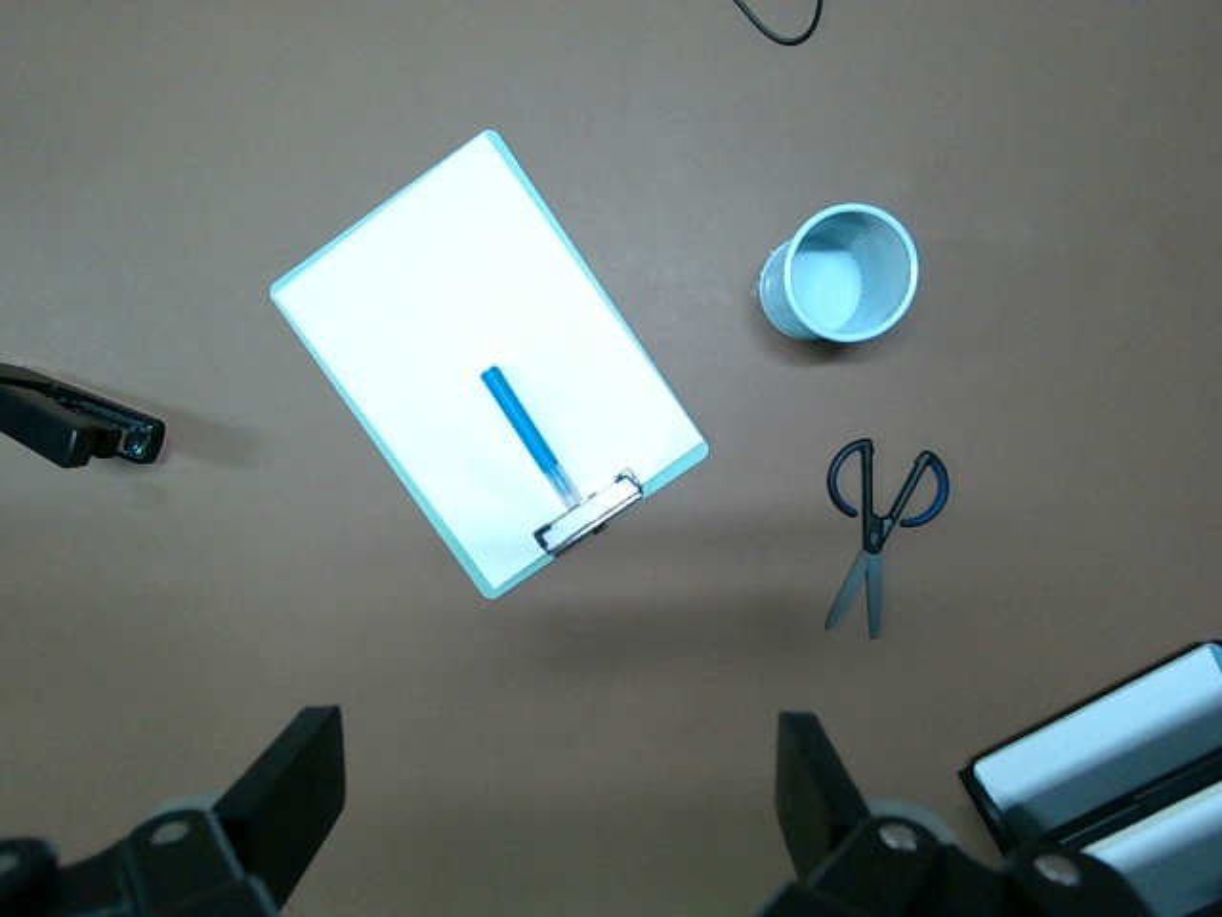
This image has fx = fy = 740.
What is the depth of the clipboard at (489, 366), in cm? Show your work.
Real size: about 22.0 cm
Opposite edges: (377, 444), (602, 289)
Size in pixels = sqrt((602 - 377)^2 + (444 - 289)^2) = 273 px
Depth = focal length * real size / size in pixels = 740 * 22.0 / 273 = 59.6 cm
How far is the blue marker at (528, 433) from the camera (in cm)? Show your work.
Real size: about 13.0 cm
Opposite edges: (487, 369), (576, 507)
Size in pixels = sqrt((576 - 487)^2 + (507 - 369)^2) = 164 px
Depth = focal length * real size / size in pixels = 740 * 13.0 / 164 = 58.7 cm
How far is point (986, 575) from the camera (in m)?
0.601
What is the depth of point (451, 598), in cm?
61.2
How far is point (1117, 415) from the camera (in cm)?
58.7
